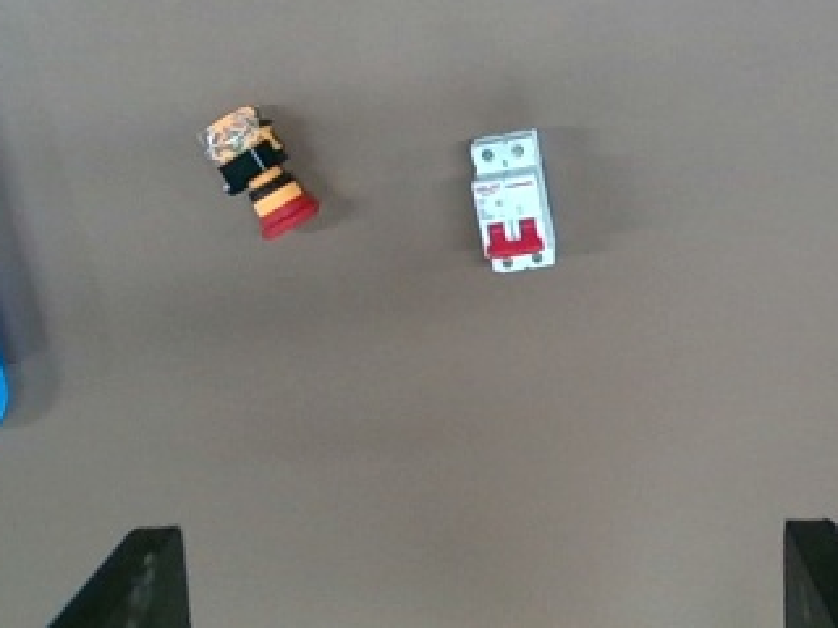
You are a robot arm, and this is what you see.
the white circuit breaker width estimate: 40 mm
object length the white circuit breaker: 78 mm
